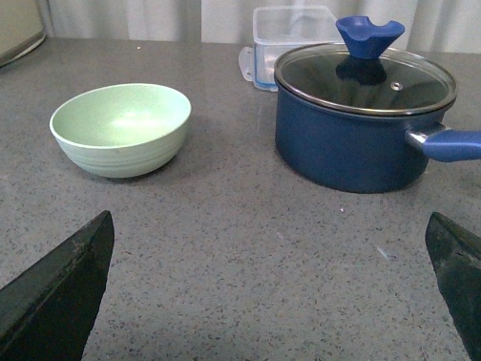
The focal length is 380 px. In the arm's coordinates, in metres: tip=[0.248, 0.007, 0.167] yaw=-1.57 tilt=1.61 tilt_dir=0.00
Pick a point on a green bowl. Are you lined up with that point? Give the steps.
Green bowl: at (121, 131)
Where the gripper would land if lowered straight down: below the picture
Offset right in the picture ≈ -0.135 m
Offset up in the picture ≈ 0.300 m
Picture right, in the arm's axes = (cos(yaw), sin(yaw)) = (cos(-1.57), sin(-1.57)) = (0.001, -1.000)
Picture up, in the arm's axes = (-sin(yaw), cos(yaw)) = (1.000, 0.001)
Move = offset right * picture right + offset up * picture up = -0.135 * (0.001, -1.000) + 0.300 * (1.000, 0.001) = (0.300, 0.135) m
Goal = tip + move = (0.248, 0.007) + (0.300, 0.135) = (0.548, 0.142) m
Length of the move = sqrt(0.300^2 + 0.135^2) = 0.329 m
Lined up (within 0.02 m)? 0.329 >= 0.02, so no
